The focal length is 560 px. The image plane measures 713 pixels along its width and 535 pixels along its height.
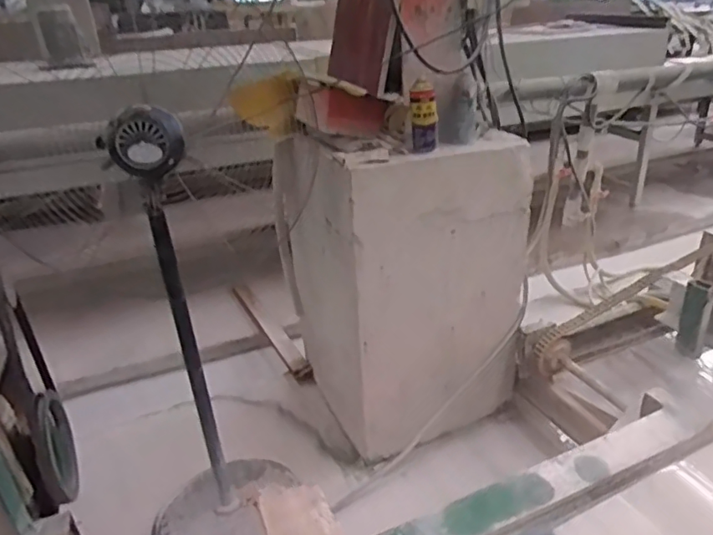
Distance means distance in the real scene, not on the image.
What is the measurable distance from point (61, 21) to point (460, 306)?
1882mm

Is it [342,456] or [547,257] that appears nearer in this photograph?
[342,456]

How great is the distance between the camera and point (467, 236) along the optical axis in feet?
4.926

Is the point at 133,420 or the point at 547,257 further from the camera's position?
the point at 547,257

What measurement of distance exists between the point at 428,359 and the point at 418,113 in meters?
0.679

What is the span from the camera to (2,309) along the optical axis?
974 mm

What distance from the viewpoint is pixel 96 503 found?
1.668 metres

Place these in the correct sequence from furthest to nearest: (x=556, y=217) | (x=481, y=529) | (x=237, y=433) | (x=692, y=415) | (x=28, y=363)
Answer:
(x=556, y=217) > (x=237, y=433) > (x=28, y=363) > (x=692, y=415) > (x=481, y=529)

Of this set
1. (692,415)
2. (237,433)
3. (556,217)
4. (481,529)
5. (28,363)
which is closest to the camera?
(481,529)

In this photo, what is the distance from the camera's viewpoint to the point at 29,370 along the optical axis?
107.2cm

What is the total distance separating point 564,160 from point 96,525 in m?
2.029

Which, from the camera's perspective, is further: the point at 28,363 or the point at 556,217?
the point at 556,217

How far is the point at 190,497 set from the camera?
5.178ft

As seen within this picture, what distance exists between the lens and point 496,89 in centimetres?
180.9

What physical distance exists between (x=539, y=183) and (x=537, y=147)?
7.06 inches

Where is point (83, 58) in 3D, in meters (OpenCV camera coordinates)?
(-1.058, -0.818, 2.322)

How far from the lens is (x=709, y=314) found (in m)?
1.325

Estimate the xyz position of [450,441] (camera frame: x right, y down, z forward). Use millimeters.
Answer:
(300, 546, 1725)

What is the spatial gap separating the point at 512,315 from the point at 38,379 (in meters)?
1.207

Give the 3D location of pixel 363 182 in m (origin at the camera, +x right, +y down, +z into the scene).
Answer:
(0.020, -0.199, 1.326)

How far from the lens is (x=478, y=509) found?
26.42 inches

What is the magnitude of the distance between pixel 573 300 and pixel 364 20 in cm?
155.6

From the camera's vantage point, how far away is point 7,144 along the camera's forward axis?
144.7 cm
